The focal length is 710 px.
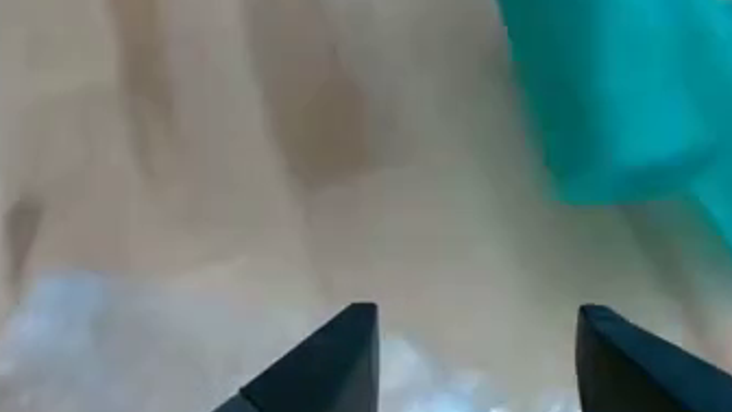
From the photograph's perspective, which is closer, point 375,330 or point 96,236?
point 375,330

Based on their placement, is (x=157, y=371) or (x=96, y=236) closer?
(x=157, y=371)

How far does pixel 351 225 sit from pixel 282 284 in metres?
0.026

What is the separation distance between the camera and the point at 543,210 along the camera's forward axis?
0.661 feet

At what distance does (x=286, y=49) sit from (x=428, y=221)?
0.269ft

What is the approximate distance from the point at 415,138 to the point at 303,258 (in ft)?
0.166

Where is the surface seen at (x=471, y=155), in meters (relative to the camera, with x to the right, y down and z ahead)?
(0.032, -0.015, 0.213)

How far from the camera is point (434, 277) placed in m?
0.197

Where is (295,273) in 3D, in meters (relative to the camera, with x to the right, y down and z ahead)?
(-0.020, 0.019, 0.203)

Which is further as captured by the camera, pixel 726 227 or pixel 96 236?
pixel 96 236

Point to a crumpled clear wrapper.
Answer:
(123,393)

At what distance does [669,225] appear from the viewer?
0.635 ft

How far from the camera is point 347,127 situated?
224 millimetres

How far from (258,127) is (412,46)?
2.27 inches

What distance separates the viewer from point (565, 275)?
19.1cm

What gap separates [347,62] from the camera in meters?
0.236

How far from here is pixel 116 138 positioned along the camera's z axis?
0.768ft

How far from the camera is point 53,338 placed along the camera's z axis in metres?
0.204
